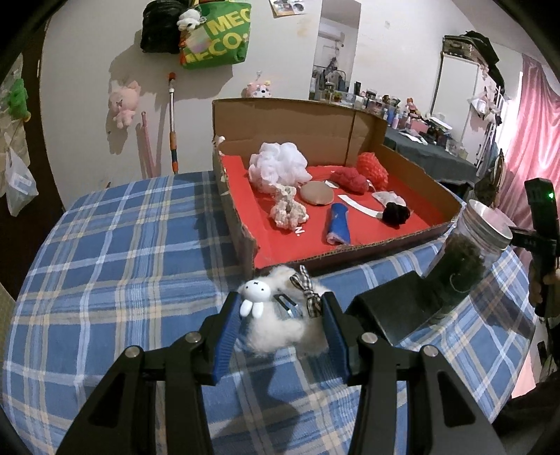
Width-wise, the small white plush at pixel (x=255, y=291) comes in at 1.4 cm.
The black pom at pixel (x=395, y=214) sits 28.9 cm from the camera.
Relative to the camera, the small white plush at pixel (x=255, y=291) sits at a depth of 11.4 cm.
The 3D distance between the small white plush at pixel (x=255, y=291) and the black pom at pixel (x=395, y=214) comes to 26.5 cm.
